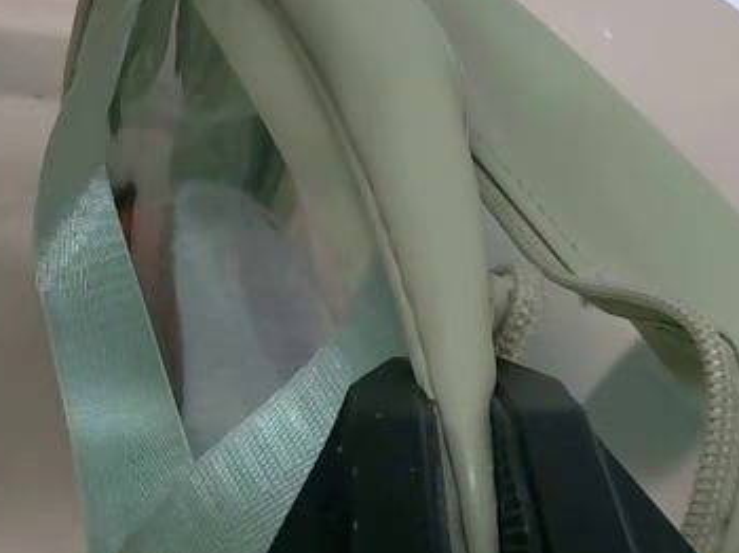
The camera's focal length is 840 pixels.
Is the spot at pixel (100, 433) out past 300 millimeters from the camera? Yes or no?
no

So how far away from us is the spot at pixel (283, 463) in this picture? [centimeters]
10.2 centimeters

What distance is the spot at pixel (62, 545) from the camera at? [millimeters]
221 millimeters

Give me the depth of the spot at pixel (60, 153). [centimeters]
18.8 centimeters

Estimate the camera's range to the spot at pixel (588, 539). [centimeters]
6.5 centimeters

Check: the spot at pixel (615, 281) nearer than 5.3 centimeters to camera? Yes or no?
no

